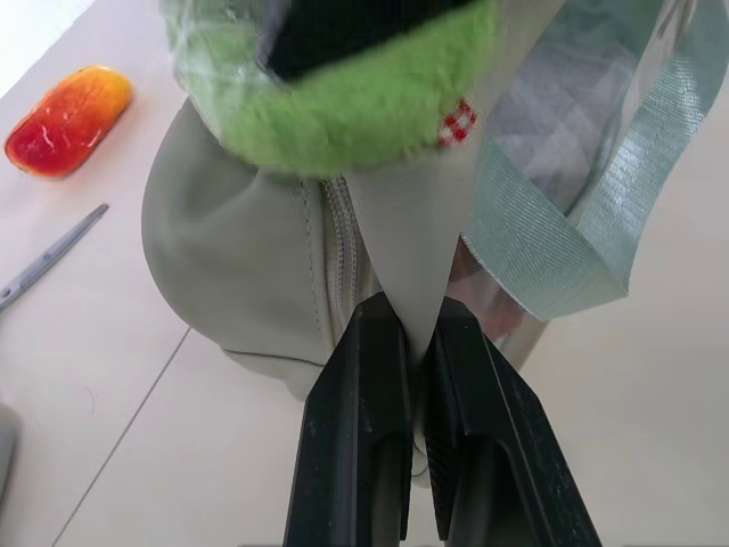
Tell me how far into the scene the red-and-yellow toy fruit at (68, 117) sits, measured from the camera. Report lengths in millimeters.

About 357 millimeters.

